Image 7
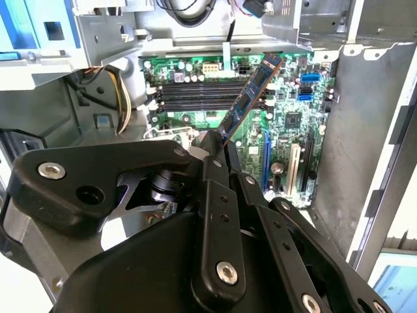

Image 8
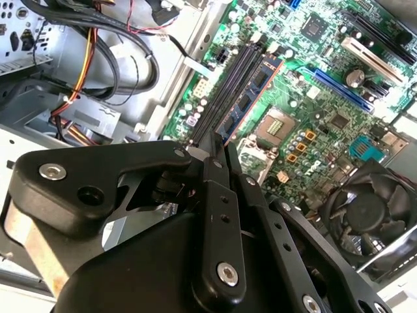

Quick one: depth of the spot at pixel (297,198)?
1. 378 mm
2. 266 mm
1

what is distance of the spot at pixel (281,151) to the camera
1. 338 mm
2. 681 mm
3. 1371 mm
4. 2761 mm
1

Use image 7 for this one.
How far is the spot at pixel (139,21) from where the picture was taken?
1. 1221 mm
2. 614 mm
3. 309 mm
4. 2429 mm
3

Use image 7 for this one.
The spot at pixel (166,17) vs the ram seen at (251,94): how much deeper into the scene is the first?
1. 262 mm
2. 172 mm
2

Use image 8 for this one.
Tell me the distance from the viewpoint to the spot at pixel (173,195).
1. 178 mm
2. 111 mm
2

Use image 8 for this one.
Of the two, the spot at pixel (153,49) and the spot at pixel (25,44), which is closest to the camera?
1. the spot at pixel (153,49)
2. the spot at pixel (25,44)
2

